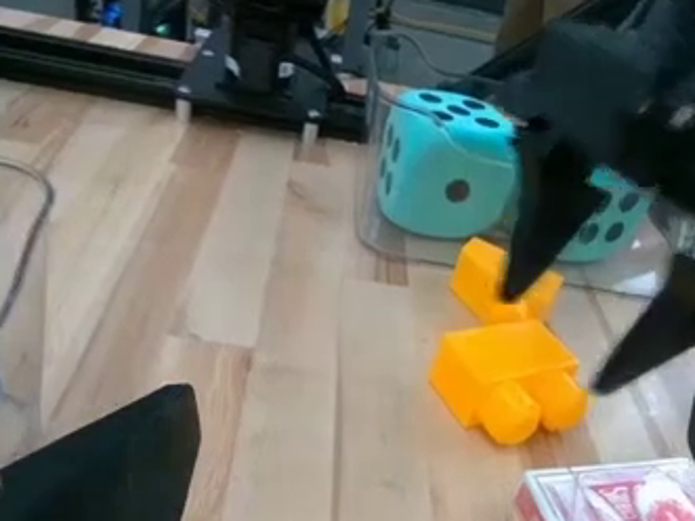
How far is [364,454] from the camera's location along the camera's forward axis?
0.31 meters

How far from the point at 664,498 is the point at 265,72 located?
456 mm

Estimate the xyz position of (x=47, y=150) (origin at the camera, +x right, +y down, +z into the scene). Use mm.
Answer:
(-213, -78, 503)

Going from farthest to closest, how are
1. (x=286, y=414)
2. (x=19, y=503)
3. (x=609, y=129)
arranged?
(x=286, y=414), (x=609, y=129), (x=19, y=503)

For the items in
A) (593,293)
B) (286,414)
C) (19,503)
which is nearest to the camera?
(19,503)

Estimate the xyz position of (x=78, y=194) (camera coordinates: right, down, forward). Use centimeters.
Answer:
(-17.4, -4.2, 45.8)

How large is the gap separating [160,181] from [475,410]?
28.6 cm

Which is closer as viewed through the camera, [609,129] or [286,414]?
[609,129]

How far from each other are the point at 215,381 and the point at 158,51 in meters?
0.47

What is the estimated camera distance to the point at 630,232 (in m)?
0.49

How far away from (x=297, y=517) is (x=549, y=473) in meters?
0.11

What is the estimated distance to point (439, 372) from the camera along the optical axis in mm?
348

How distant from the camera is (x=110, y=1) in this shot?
2593 millimetres

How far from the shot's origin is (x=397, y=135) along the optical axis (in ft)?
1.51

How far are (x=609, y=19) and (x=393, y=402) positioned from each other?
0.40 m

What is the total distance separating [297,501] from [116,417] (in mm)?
201

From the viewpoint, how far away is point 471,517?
286 millimetres

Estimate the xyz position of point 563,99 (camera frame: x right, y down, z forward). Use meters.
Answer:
(0.077, -0.057, 0.242)

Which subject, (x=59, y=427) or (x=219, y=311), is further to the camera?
(x=219, y=311)

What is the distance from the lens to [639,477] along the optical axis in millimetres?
293

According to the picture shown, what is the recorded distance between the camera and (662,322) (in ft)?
0.83

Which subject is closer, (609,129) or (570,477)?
(609,129)

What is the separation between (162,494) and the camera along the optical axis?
0.305ft
